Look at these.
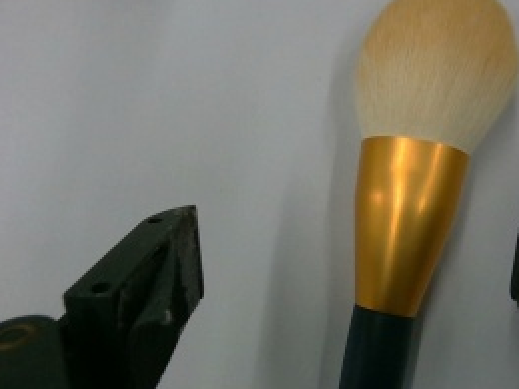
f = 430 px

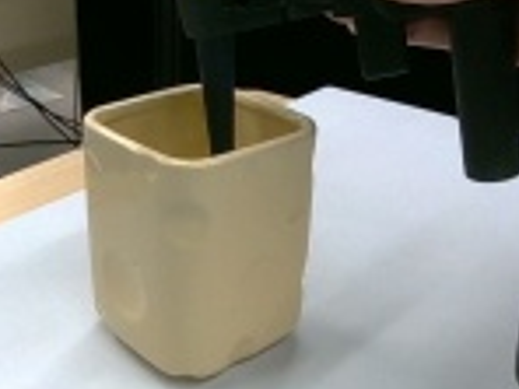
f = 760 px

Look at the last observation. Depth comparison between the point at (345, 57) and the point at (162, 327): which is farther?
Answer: The point at (345, 57)
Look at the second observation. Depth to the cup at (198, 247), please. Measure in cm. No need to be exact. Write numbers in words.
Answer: Thirty centimetres
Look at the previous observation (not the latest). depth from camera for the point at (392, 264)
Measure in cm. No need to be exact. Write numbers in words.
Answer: Eleven centimetres
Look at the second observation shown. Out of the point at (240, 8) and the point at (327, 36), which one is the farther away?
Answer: The point at (327, 36)
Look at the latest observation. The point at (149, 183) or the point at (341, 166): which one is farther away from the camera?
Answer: The point at (341, 166)
